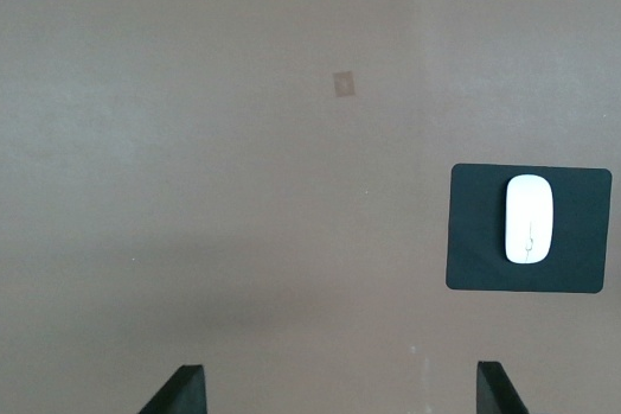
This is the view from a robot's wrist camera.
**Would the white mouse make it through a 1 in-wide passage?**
No

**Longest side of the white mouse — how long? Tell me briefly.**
Looks like 4.4 in.

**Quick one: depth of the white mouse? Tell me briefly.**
Close to 22.8 in.

